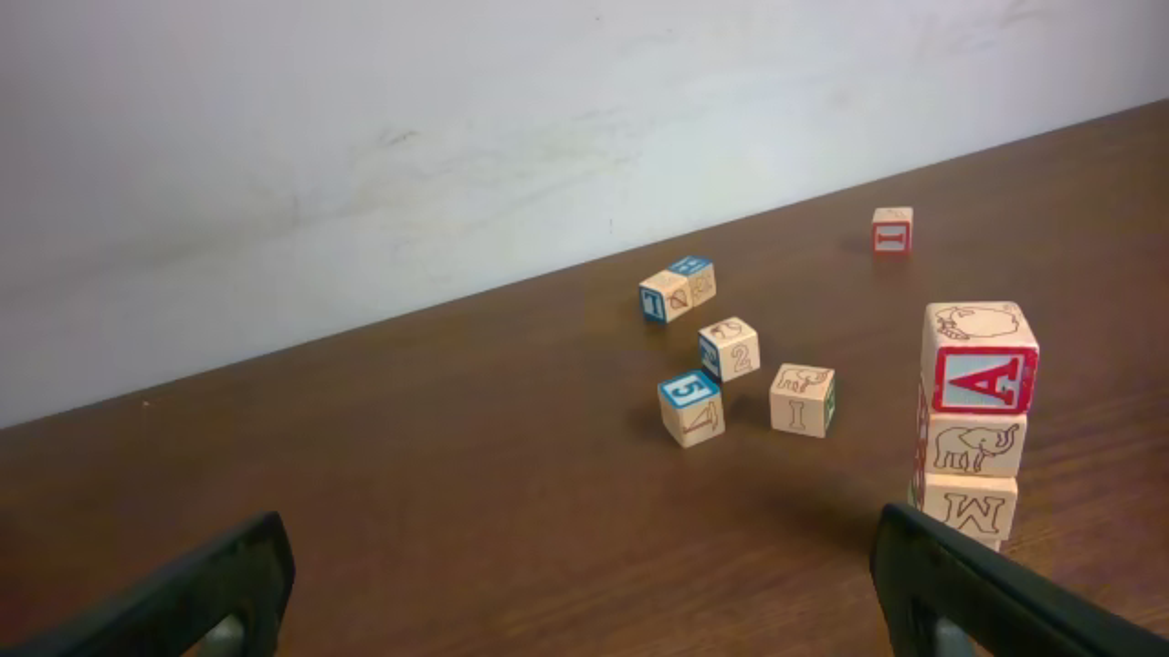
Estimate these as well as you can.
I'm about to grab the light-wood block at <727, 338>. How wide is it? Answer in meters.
0.041

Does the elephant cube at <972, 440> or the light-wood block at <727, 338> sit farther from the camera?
light-wood block

